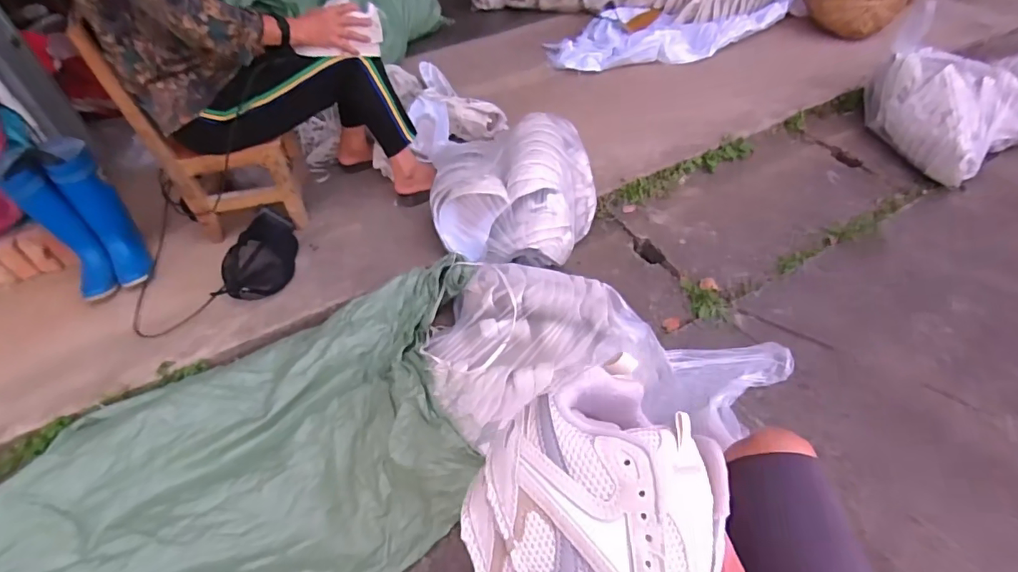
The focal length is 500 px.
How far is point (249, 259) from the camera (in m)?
1.220
